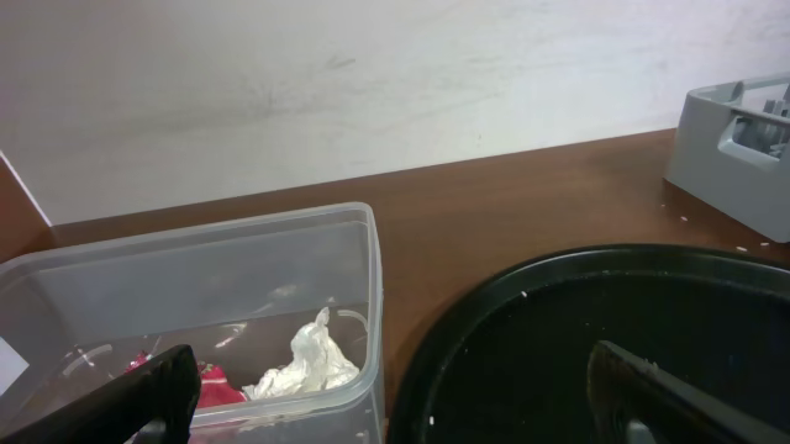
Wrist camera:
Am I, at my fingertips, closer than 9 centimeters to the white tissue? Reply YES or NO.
NO
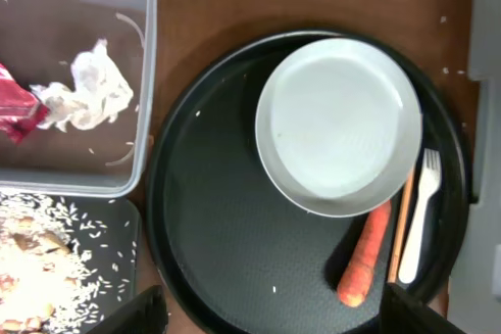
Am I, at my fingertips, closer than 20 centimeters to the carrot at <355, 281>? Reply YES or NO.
NO
